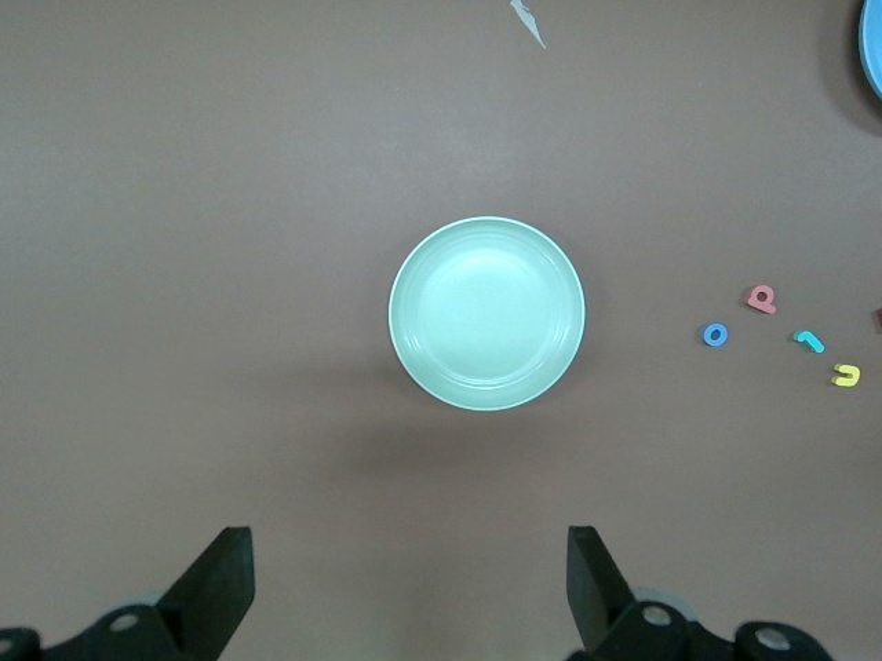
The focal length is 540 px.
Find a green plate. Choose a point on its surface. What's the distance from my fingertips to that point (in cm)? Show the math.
Where the fingertips would meet: pixel (411, 538), depth ≈ 16.4 cm
Green plate: pixel (485, 299), depth ≈ 55.6 cm
Ahead = object depth - fingertip depth = 55.6 - 16.4 = 39.2 cm
Right of the fingertips ≈ 5.2 cm
Down from the fingertips ≈ -10.1 cm
Distance = sqrt(ahead^2 + right^2 + down^2) = sqrt(39.2^2 + 5.2^2 + (-10.1)^2) = 40.8 cm
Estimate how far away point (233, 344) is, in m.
0.564
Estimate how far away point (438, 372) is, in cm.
55.9
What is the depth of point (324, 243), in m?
0.547
